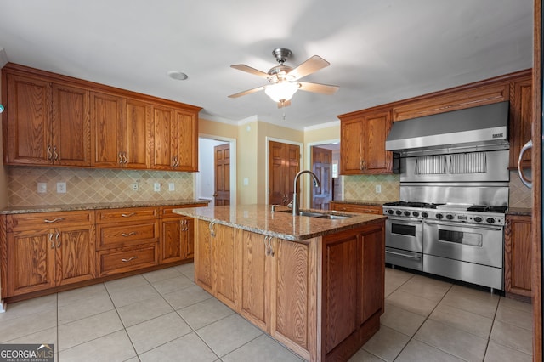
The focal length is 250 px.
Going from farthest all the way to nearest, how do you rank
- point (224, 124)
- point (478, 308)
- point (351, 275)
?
point (224, 124) → point (478, 308) → point (351, 275)

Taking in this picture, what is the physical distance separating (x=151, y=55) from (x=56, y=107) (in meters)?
1.39

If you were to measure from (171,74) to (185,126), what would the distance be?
113cm

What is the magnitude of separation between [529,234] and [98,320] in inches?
167

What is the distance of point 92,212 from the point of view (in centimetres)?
284

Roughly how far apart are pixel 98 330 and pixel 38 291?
3.86 ft

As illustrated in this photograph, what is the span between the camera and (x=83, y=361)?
5.41 feet

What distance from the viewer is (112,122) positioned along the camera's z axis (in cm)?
318

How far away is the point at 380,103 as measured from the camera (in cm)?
376

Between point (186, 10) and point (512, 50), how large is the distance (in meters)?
2.87

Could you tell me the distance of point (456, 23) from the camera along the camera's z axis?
74.9 inches

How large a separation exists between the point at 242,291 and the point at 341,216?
109 centimetres

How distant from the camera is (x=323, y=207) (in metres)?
6.04

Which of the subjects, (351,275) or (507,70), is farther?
(507,70)

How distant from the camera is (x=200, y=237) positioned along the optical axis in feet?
8.70

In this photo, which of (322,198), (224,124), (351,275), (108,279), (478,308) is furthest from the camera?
(322,198)

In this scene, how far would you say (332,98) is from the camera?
355cm

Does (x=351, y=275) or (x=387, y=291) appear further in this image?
(x=387, y=291)

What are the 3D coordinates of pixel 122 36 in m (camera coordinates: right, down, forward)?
(-1.25, -1.22, 2.09)

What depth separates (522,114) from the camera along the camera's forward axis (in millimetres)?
2742

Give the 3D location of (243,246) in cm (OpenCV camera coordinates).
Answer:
(-24, 55, 207)

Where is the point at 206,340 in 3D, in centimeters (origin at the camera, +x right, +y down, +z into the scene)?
(-50, 122, 190)

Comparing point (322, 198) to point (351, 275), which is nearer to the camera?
point (351, 275)
